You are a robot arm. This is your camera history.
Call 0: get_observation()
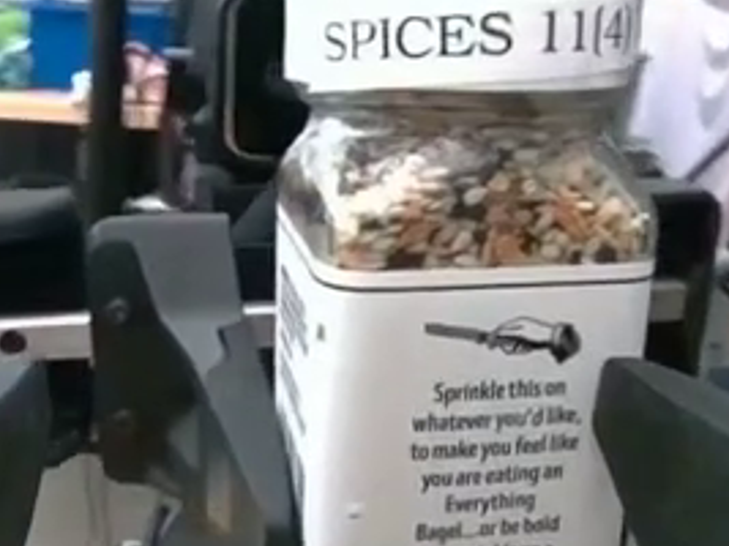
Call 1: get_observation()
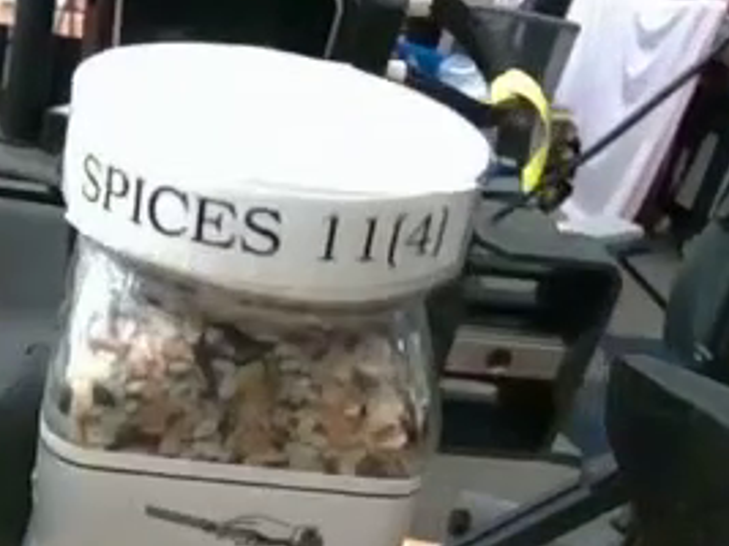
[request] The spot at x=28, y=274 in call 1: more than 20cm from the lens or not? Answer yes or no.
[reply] No.
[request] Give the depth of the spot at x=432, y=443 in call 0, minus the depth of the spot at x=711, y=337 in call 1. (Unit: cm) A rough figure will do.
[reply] -44cm.
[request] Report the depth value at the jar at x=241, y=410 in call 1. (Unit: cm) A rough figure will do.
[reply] About 9cm.
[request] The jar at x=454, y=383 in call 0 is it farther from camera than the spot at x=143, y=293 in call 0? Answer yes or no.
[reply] No.
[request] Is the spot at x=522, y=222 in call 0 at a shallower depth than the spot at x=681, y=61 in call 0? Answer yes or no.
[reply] Yes.
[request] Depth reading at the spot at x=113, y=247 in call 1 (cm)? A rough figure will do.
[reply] About 8cm.
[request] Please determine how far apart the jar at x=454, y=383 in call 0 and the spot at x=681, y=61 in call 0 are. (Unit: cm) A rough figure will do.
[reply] About 453cm.
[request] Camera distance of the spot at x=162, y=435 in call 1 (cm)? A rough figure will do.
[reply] About 9cm.
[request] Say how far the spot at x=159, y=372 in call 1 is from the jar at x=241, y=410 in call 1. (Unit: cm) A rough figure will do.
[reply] About 1cm.
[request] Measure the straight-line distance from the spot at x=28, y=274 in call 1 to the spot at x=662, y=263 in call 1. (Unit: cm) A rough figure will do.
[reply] About 434cm.
